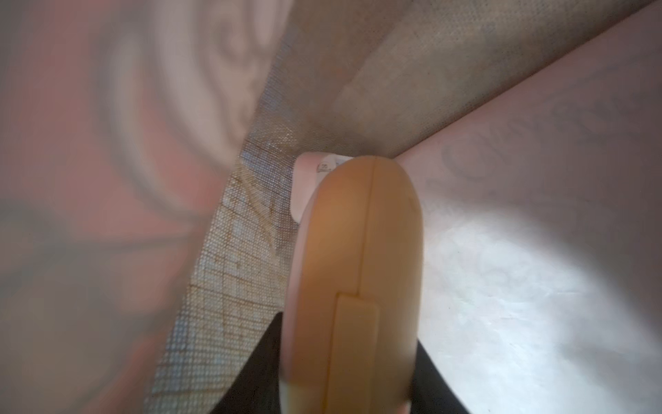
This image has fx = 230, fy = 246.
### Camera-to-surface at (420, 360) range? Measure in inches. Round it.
3

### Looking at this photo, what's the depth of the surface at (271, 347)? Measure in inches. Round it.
3

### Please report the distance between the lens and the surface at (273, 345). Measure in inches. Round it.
3

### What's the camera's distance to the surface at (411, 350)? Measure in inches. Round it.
3

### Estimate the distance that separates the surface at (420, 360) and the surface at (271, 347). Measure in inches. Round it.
2

